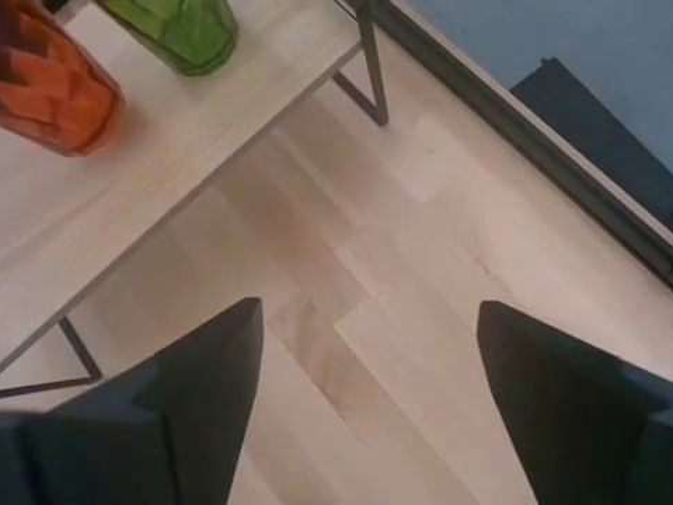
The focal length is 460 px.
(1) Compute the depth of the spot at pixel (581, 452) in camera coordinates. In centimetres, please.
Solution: Seen from the camera, the spot at pixel (581, 452) lies at a depth of 7.1 centimetres.
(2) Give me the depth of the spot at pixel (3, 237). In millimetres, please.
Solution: The spot at pixel (3, 237) lies at roughly 342 millimetres from the camera.
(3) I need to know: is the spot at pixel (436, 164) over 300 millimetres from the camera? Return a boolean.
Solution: True
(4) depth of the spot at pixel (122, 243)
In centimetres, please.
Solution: The spot at pixel (122, 243) is at a depth of 32.0 centimetres.
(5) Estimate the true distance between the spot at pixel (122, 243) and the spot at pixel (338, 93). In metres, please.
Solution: A straight line from the spot at pixel (122, 243) to the spot at pixel (338, 93) would be 0.263 metres long.
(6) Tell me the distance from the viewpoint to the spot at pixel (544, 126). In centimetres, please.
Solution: The z-distance from the camera to the spot at pixel (544, 126) is 40.6 centimetres.
